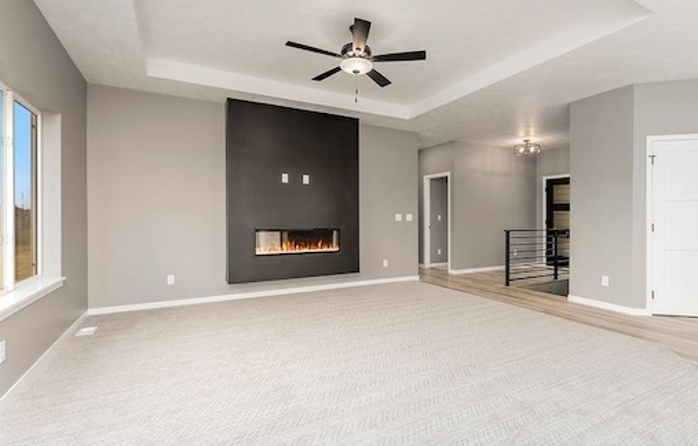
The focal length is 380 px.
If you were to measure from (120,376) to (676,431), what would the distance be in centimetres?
350

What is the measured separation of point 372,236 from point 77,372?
4388 mm

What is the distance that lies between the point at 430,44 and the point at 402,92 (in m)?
1.62

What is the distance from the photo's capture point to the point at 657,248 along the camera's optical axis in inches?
168

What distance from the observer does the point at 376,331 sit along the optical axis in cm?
385

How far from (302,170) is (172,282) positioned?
7.39 ft

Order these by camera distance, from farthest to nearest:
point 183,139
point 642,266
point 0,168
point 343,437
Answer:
point 183,139, point 642,266, point 0,168, point 343,437

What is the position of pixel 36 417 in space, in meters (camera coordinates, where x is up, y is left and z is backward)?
(-1.11, 1.77, -2.36)

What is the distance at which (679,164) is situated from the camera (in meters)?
4.17

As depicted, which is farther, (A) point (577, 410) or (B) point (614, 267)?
(B) point (614, 267)

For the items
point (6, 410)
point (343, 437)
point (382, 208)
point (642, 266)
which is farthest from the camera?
point (382, 208)

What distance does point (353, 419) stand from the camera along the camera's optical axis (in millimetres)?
2189

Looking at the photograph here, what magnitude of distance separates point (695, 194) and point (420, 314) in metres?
3.49

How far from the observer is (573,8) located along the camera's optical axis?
122 inches

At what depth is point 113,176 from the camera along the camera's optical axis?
16.0 feet

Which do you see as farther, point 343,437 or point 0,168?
point 0,168

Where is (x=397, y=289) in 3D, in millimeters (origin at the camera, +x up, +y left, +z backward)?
(-1041, -773, -5962)

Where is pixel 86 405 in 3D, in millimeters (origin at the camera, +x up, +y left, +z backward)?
(-1111, 1588, -2495)

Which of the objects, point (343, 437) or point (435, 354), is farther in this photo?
point (435, 354)

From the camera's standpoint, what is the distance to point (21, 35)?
2.80m

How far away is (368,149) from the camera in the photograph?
21.5ft

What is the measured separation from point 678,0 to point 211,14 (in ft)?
12.3

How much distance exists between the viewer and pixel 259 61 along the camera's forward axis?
14.9ft
